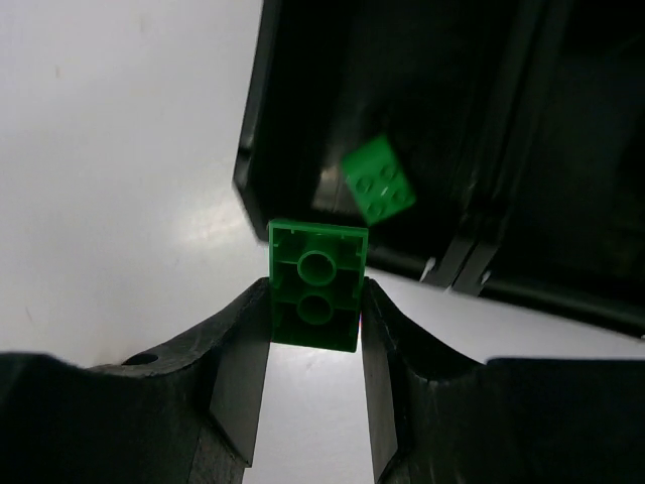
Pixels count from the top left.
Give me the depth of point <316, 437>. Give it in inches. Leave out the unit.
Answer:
11.6
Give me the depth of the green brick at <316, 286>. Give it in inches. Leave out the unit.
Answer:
5.5
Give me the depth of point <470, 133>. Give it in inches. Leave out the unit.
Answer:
9.1
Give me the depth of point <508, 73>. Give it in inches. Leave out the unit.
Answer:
6.4
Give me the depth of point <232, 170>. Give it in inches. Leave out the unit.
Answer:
10.7
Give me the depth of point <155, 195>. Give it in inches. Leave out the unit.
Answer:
11.3
